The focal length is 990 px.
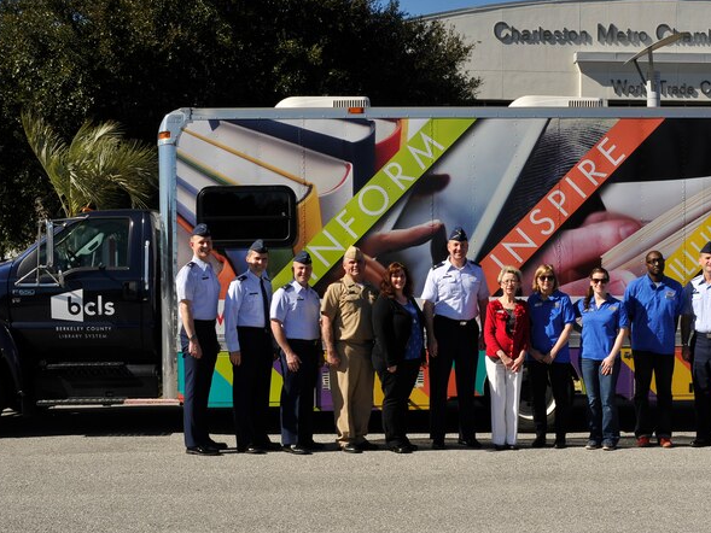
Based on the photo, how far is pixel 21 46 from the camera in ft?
55.7

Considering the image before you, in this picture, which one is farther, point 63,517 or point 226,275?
point 226,275

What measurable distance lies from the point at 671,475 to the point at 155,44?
38.2 feet

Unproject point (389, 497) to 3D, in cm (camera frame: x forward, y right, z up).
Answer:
(692, 24, -162)

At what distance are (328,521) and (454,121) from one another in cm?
460

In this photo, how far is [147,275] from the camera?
9.64m

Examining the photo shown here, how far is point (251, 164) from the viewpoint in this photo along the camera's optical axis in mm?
9442

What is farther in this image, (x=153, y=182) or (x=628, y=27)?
(x=628, y=27)

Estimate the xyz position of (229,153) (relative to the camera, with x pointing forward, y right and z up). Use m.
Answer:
(9.45, -1.20, 1.08)

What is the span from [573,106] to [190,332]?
14.3 feet

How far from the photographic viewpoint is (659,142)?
9.59 metres

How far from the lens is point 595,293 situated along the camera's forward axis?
8906 mm

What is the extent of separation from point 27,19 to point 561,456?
12820 mm

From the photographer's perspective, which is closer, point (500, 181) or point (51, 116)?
point (500, 181)

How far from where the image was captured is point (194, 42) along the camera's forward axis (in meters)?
16.5

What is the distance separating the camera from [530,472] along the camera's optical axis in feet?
25.6

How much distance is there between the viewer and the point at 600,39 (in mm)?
29441

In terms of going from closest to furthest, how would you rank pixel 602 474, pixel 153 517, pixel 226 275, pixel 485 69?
pixel 153 517
pixel 602 474
pixel 226 275
pixel 485 69

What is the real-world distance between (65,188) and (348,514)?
9952 mm

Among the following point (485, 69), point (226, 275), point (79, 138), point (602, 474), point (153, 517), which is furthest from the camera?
point (485, 69)

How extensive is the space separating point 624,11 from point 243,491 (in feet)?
84.5

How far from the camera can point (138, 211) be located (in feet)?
32.4

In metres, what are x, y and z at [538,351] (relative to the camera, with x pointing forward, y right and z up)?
(8.97, 1.67, -0.77)
